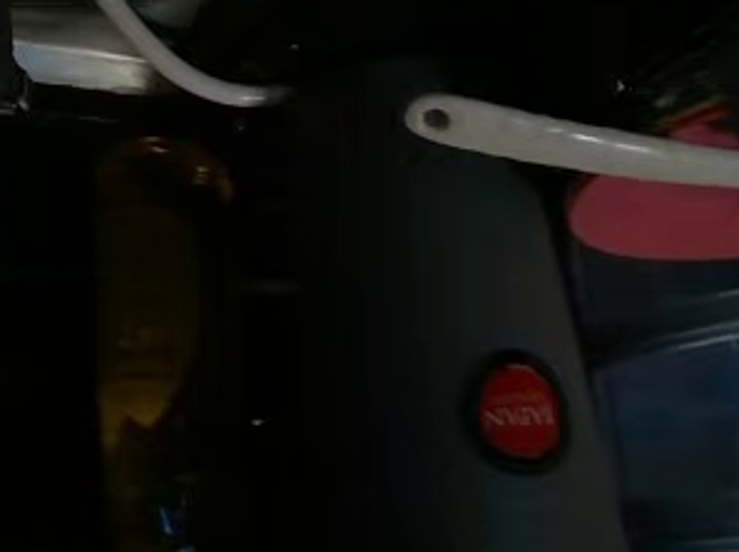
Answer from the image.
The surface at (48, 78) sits 17.5in from the camera.
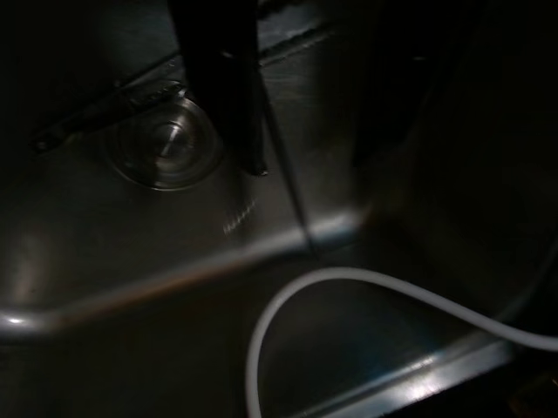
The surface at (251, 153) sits 3.6in from the camera.
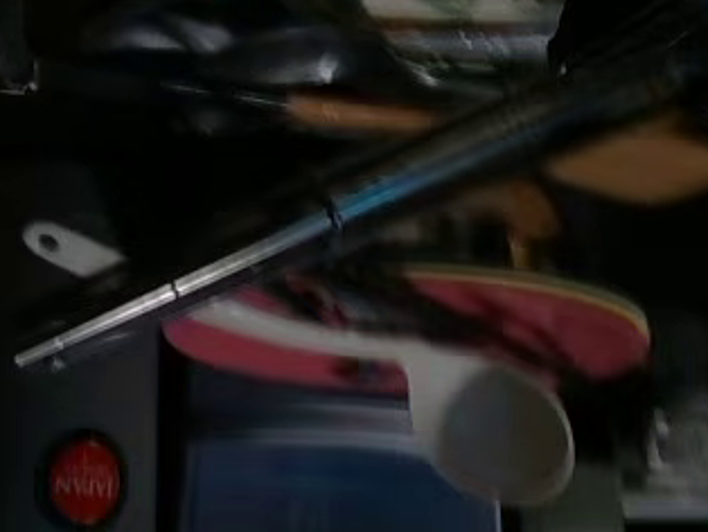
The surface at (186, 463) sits 23.9in from the camera.
